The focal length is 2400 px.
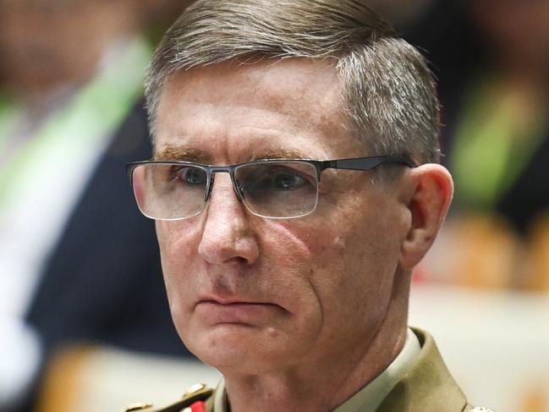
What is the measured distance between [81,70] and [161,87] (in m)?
6.26

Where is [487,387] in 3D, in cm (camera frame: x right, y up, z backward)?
(70, -60, -789)

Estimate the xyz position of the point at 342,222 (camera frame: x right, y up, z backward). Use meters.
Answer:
(0.13, -0.03, -4.71)

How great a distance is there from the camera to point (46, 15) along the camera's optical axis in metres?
11.2

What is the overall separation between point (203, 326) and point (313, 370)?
0.86 feet

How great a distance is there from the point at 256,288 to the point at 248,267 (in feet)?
0.14

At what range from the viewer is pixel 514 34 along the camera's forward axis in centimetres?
1002

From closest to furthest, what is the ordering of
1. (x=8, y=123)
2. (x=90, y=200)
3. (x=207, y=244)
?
(x=207, y=244) < (x=90, y=200) < (x=8, y=123)

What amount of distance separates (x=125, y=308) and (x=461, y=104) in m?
1.80

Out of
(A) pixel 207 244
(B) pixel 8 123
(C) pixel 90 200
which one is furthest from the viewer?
(B) pixel 8 123

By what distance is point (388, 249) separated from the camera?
16.0ft

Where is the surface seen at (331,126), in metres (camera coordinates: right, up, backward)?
(0.11, 0.16, -4.72)

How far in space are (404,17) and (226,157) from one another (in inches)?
252

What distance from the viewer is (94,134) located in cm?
1036

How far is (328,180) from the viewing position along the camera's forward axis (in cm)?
471

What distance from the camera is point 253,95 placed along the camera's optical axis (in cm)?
470

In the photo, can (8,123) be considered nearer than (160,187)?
No

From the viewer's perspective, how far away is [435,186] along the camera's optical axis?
4.98 metres

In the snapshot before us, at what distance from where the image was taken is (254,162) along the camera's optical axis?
464cm

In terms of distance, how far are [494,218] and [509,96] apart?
0.81 m

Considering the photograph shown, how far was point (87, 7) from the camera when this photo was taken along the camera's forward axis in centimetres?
1105

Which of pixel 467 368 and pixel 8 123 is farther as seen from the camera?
pixel 8 123

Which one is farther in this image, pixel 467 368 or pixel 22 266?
pixel 22 266
